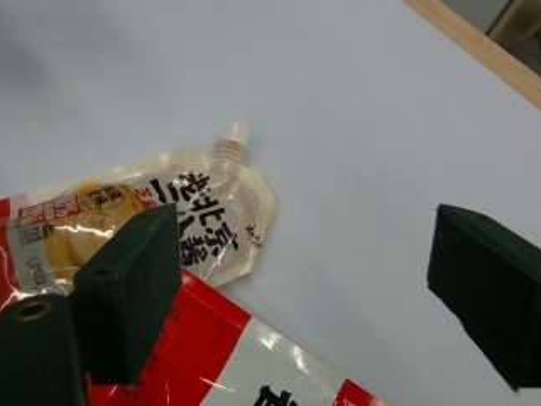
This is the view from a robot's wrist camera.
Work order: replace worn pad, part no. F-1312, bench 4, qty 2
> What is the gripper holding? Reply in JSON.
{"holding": null}
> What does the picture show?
A gripper's two black jaws are open over a white surface, with a clear-spouted sauce pouch and a red and white packet on the left.
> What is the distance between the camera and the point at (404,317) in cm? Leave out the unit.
21.1
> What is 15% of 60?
15% of 60 is 9.
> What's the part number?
The part number is F-1312.
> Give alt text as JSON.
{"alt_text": "Open black gripper jaws above a white surface with printed food packets"}
